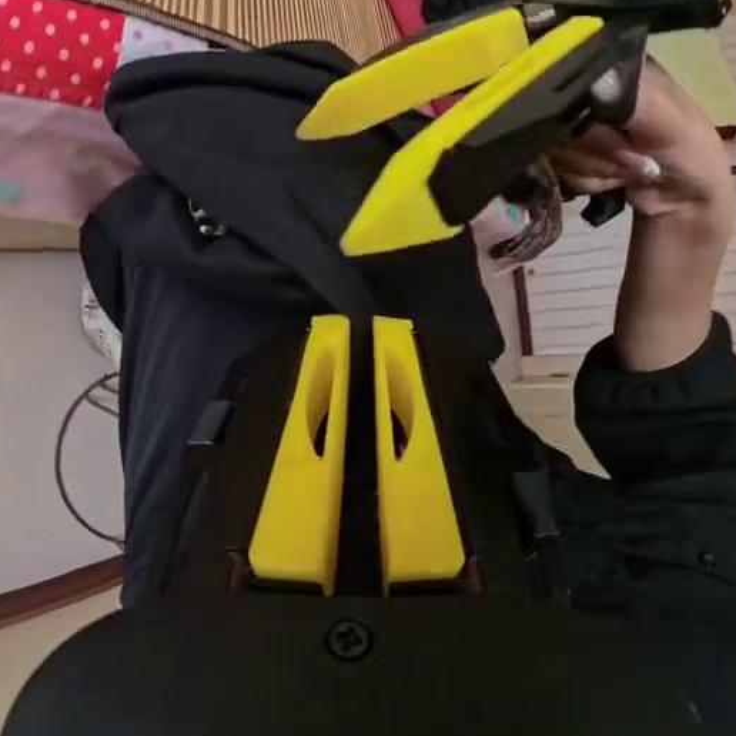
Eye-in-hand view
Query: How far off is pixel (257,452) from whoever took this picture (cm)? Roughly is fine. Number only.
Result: 8
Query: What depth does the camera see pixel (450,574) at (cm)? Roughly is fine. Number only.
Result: 6
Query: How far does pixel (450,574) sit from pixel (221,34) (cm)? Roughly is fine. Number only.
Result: 44
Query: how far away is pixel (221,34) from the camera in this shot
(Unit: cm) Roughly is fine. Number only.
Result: 29
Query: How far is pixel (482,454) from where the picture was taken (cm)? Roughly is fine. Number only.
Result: 8
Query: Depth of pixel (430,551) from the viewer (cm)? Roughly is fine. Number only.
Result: 7
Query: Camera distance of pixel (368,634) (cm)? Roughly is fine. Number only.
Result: 5
